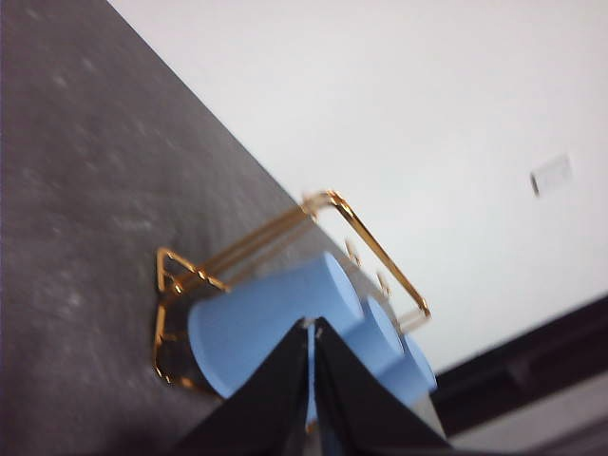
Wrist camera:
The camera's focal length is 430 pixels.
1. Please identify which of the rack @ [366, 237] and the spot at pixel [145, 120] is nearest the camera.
The rack @ [366, 237].
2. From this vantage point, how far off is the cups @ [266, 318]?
Around 29.8 centimetres.
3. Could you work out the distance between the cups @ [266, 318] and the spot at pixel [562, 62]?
Around 83.1 centimetres.
